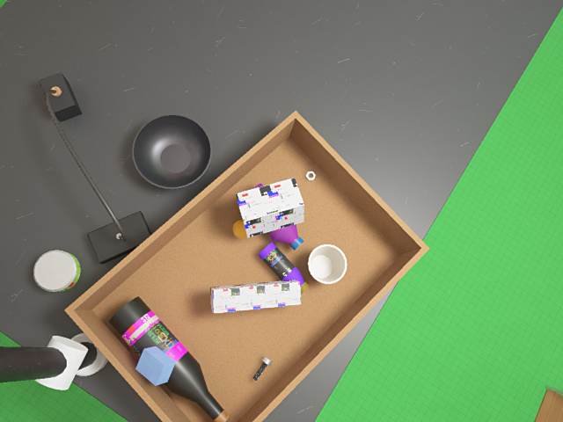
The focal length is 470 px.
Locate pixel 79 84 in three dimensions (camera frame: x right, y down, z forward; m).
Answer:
(-0.464, -0.290, 1.089)

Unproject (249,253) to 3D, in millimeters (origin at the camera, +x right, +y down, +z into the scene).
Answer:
(-71, 95, 1050)

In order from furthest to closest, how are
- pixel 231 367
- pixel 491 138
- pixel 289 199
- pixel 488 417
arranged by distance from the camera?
pixel 491 138, pixel 488 417, pixel 231 367, pixel 289 199

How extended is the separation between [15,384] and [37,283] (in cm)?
85.9

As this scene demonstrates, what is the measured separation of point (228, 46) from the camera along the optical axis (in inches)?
45.09

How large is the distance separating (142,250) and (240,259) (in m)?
0.224

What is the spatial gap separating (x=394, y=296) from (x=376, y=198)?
90.0 cm

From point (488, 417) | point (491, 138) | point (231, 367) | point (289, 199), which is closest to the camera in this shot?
point (289, 199)

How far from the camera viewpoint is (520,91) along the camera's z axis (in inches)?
78.88

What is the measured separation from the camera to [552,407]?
5.745 feet

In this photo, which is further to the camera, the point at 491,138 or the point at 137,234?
the point at 491,138

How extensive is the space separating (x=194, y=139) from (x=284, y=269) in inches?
14.07

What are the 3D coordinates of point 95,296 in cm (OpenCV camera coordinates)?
(-36.3, 16.7, 92.4)

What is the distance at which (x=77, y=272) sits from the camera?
0.989m

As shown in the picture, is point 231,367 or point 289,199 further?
point 231,367

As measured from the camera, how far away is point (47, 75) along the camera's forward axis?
1.086 metres

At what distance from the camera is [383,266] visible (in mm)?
1075

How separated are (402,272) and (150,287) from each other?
529 mm

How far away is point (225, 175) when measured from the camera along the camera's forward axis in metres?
0.959

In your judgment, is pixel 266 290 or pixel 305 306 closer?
pixel 266 290

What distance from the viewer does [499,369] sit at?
1766 mm

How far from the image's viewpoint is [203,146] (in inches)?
41.88

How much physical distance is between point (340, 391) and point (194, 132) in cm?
111.2
